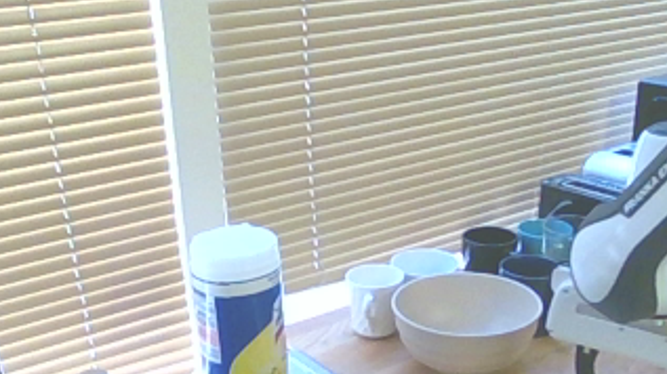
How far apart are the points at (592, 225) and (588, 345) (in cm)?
24.4
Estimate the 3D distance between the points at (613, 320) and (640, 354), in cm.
19.3
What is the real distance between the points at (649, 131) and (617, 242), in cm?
15.1
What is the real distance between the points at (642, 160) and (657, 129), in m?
0.030
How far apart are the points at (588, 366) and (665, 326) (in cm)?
10.4
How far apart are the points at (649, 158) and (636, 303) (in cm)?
15.3
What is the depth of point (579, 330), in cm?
87.6
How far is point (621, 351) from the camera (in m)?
0.859
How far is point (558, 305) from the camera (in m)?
0.875
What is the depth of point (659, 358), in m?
0.838
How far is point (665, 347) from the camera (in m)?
0.828
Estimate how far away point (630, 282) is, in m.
0.644
